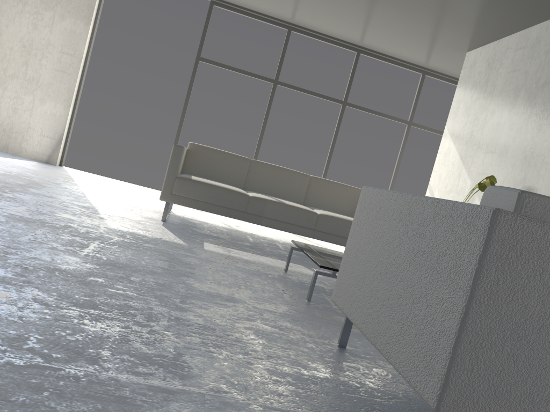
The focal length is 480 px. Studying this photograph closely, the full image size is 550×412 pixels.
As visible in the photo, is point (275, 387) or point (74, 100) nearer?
point (275, 387)

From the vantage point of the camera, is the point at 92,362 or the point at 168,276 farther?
the point at 168,276

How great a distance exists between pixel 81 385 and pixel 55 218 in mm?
1872

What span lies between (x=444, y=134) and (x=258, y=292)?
400cm

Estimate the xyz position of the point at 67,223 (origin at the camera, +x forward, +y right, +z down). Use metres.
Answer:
(2.61, -1.14, 0.10)

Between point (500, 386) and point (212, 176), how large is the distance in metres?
3.45

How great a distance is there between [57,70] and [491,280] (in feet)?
19.0

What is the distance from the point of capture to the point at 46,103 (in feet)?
18.4

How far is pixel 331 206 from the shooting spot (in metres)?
4.41

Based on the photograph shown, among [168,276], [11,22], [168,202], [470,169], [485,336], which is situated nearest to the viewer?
[485,336]

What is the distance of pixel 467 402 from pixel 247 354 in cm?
66

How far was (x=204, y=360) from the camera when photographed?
1.31 metres

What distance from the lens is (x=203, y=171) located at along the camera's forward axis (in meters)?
4.20

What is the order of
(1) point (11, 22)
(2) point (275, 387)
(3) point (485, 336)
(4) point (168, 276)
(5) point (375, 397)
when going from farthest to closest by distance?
1. (1) point (11, 22)
2. (4) point (168, 276)
3. (5) point (375, 397)
4. (2) point (275, 387)
5. (3) point (485, 336)

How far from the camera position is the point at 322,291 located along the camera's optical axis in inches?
104

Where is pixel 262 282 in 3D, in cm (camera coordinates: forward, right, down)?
(245, -6, 40)

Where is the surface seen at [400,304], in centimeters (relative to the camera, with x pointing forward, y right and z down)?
(122, 32, 25)

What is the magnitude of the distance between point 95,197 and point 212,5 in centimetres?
323

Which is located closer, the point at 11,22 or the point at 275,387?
the point at 275,387

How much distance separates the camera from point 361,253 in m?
1.57

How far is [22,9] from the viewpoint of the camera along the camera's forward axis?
17.9 ft

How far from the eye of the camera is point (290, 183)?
170 inches

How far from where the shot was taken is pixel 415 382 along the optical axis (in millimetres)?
1067
